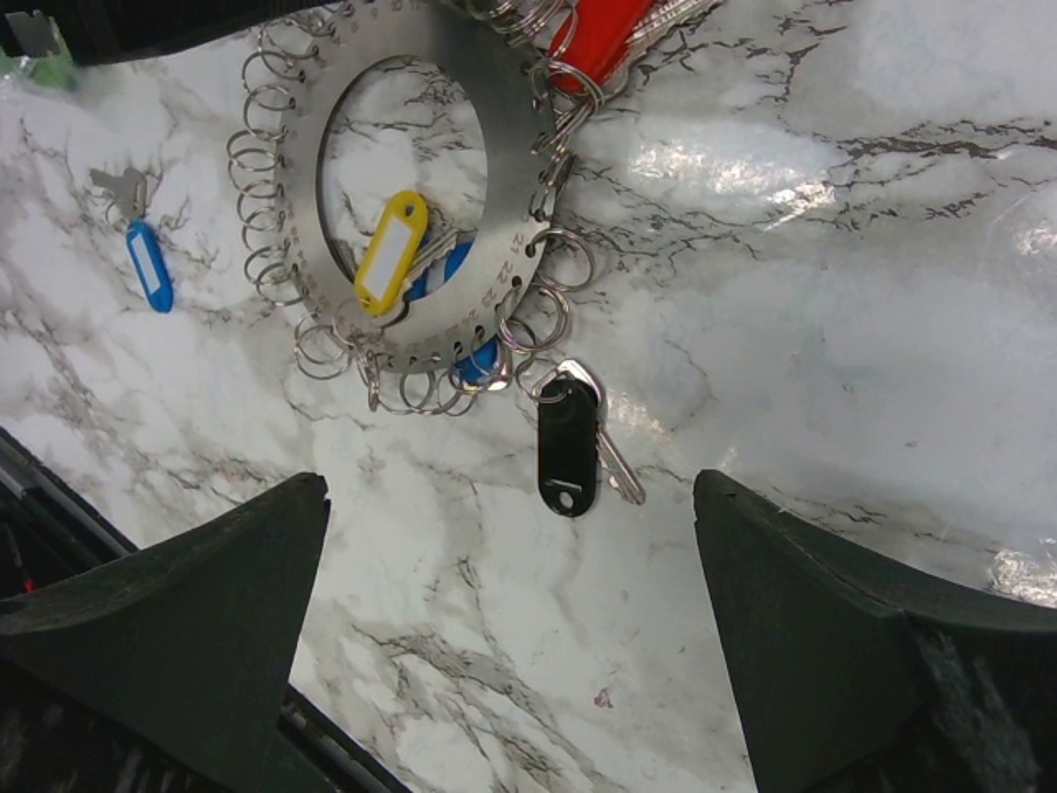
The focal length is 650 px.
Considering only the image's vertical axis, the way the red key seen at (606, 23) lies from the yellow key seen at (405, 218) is up.
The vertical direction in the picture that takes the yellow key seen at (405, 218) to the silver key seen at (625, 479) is down.
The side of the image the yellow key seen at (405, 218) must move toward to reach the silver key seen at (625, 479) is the right.
